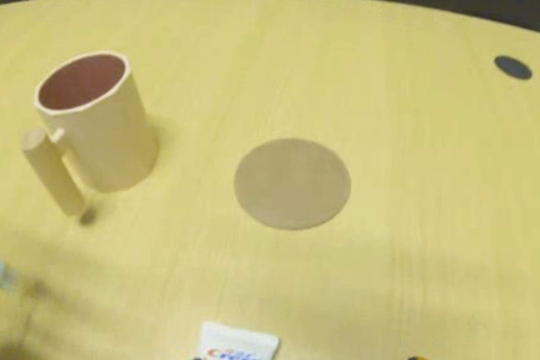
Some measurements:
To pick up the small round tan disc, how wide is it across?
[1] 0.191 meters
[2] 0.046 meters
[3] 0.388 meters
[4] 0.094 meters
[4] 0.094 meters
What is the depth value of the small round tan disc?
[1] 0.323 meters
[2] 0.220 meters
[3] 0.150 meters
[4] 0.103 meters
[1] 0.323 meters
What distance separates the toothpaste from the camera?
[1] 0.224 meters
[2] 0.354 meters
[1] 0.224 meters
